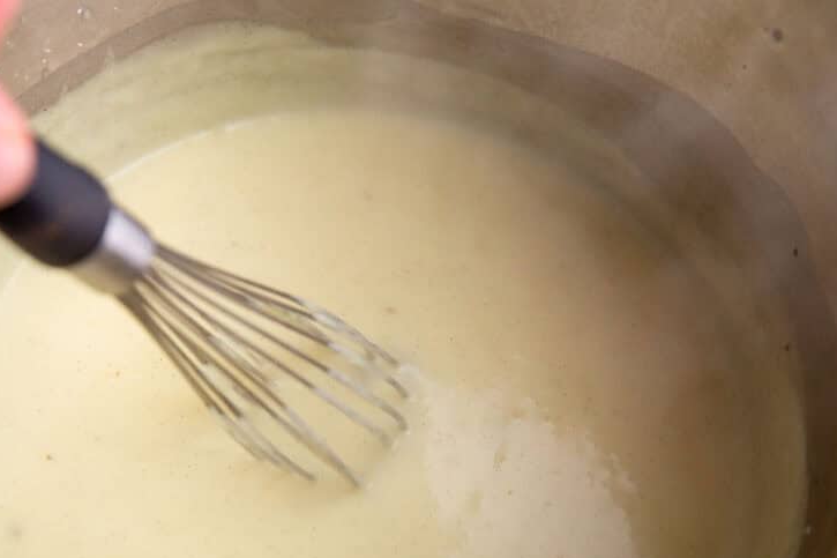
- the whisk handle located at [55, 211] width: 0.021 metres
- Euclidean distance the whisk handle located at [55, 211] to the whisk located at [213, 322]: 0.082 metres
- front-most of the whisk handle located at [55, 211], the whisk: the whisk handle
